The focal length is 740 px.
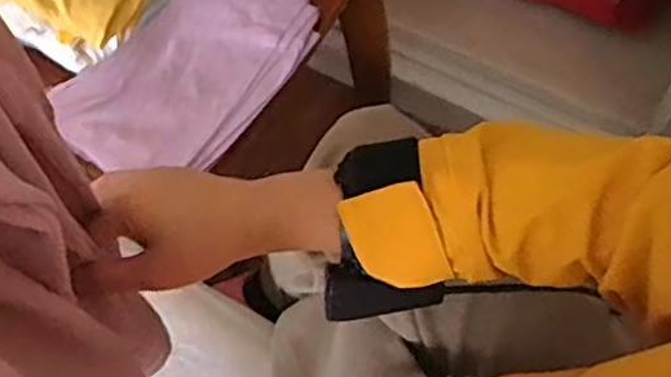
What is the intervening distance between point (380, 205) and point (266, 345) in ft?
1.095

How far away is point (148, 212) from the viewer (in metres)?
0.417

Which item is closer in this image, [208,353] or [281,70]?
[208,353]

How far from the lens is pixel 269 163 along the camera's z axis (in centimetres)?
120.1

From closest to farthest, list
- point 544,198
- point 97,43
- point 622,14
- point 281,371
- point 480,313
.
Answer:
point 544,198 < point 480,313 < point 281,371 < point 97,43 < point 622,14

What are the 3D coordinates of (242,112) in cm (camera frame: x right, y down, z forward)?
(-9.8, -8.2, 78.9)

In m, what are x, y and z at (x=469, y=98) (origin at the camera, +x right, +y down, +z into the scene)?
(0.209, -0.140, 1.125)

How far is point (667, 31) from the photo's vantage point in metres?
1.040

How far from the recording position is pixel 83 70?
78.0 cm

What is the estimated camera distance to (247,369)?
0.664 m

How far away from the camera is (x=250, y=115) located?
2.592 feet

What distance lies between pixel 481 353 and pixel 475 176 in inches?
7.98

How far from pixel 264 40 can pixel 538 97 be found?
0.482 m

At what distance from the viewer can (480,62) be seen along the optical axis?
110.9cm

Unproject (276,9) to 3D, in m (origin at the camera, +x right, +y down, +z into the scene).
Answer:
(-0.065, -0.197, 0.800)

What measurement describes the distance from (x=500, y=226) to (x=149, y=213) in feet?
0.630

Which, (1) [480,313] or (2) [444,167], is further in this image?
(1) [480,313]

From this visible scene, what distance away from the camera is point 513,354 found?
523mm

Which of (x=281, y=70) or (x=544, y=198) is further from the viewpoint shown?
(x=281, y=70)

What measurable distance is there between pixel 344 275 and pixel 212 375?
27.3 cm

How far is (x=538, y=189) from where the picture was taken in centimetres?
36.9

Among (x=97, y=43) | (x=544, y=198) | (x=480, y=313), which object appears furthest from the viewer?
(x=97, y=43)

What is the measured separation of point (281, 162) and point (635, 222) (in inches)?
35.32
